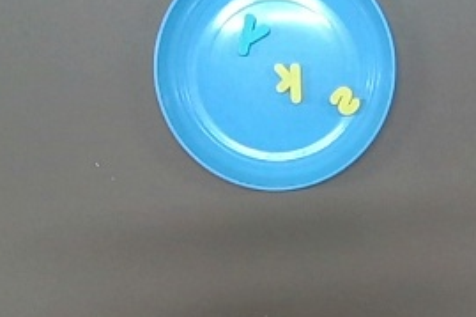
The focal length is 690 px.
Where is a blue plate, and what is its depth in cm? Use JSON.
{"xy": [216, 107], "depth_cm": 58.1}
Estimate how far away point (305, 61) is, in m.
0.574
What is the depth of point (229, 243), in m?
0.610
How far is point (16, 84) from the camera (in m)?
0.586
